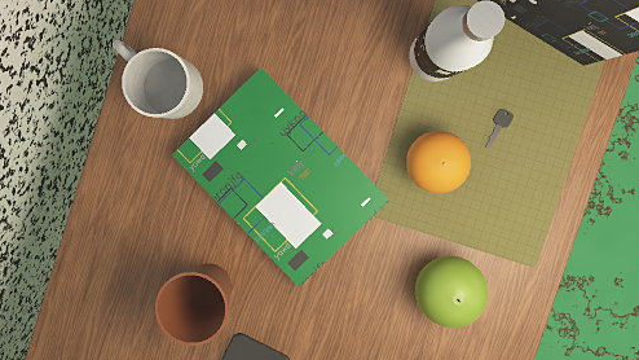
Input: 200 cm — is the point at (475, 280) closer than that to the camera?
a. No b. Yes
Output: b.
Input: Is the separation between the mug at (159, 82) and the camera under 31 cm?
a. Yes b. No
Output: b.
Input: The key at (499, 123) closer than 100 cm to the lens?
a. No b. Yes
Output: b.
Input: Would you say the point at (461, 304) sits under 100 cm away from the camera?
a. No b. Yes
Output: b.
